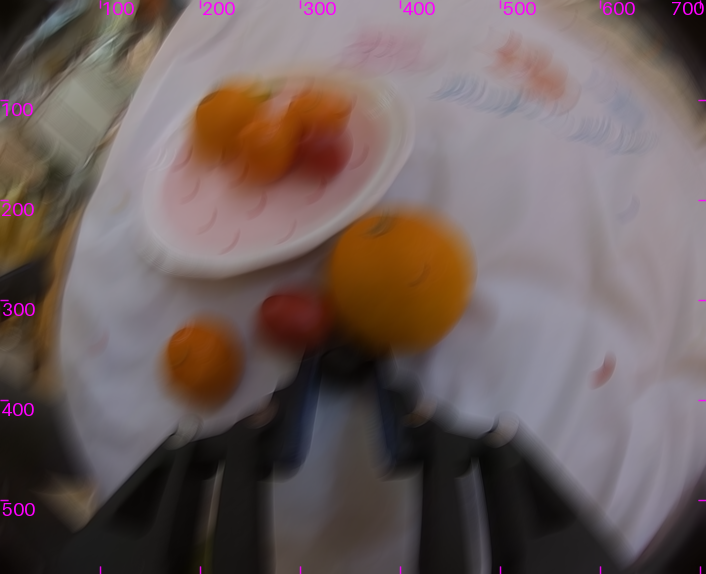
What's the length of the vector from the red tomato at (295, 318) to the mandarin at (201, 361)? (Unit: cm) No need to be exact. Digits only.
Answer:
5
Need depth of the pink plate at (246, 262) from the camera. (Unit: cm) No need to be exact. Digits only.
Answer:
12
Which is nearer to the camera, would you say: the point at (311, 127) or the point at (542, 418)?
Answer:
point at (542, 418)
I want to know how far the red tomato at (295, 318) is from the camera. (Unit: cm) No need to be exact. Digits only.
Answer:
12
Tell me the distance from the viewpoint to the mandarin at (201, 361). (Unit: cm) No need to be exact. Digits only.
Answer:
11
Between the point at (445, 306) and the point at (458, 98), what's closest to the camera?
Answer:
point at (445, 306)
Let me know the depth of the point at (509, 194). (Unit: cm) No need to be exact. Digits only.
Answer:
13
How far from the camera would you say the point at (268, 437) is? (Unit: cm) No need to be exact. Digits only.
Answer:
7
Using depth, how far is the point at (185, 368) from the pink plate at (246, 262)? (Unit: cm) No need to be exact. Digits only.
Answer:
6
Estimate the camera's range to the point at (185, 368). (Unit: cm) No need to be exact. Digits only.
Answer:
11
